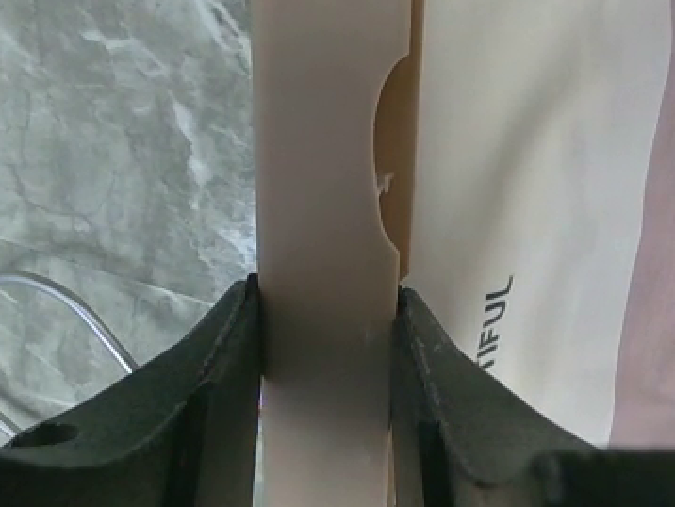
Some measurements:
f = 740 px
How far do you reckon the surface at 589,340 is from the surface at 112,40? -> 124 mm.
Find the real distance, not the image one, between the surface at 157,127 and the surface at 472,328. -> 83 mm.
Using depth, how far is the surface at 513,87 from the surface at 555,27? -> 14 mm.
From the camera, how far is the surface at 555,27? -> 146 mm.
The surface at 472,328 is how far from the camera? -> 167 mm.
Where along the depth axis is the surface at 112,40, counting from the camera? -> 158 mm.
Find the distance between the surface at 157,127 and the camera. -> 162 mm.
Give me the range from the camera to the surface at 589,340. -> 165 mm.
